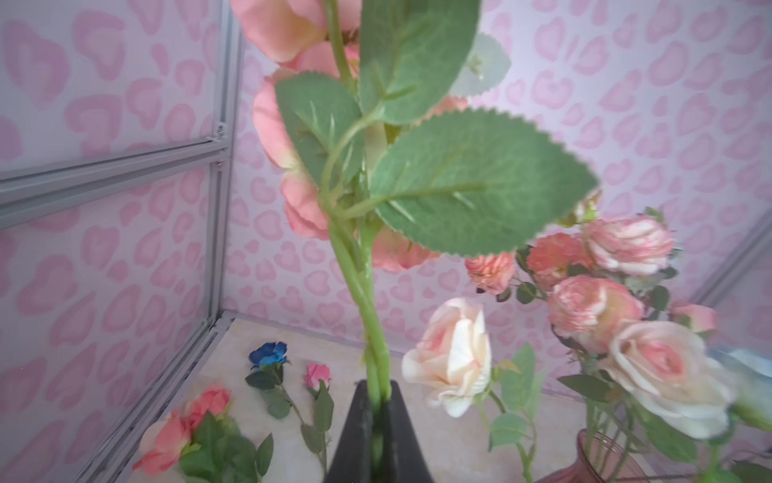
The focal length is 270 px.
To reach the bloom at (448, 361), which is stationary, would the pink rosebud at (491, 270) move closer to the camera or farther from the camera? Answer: Closer.
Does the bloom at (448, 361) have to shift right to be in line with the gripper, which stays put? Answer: No.
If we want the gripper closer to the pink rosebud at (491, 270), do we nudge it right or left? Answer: Right.
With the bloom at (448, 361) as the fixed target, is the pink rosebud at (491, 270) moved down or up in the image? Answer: Down.
